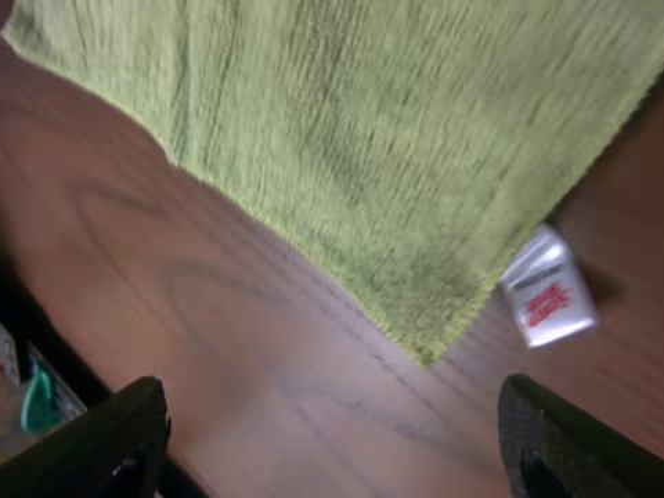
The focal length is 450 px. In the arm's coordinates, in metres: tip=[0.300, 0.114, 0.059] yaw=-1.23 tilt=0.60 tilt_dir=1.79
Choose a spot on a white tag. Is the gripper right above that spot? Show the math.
White tag: pixel (551, 289)
Spot straight below the gripper: (443, 292)
Offset right in the picture ≈ 0.031 m
Offset up in the picture ≈ 0.008 m
Picture right, in the arm's axes = (cos(yaw), sin(yaw)) = (cos(-1.23), sin(-1.23)) = (0.334, -0.942)
Picture up, in the arm's axes = (-sin(yaw), cos(yaw)) = (0.942, 0.334)
Move = offset right · picture right + offset up · picture up = 0.031 · (0.334, -0.942) + 0.008 · (0.942, 0.334) = (0.018, -0.027) m
New position = tip + move = (0.300, 0.114) + (0.018, -0.027) = (0.318, 0.087) m
Length of the move = √(0.018² + (-0.027)²) = 0.032 m
Lined up (within 0.02 m)? 0.032 ≥ 0.02, so no
